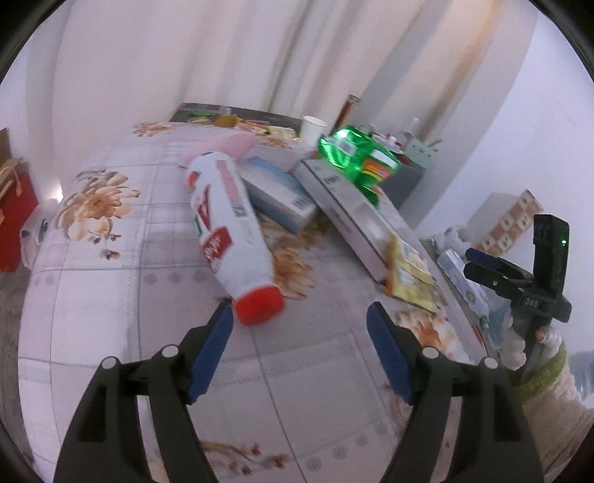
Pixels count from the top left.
**Question:** How wide is the white bottle at pixel (227, 227) where the fingers would close on it in millimetres?
**Answer:** 57

**Question:** Seen from the camera, which is farther off, the white bottle at pixel (227, 227) or the paper cup at pixel (312, 128)?
**Answer:** paper cup

**Question:** Need depth of the floral tablecloth at pixel (111, 290) from the camera. Give it in millimetres.
**Answer:** 160

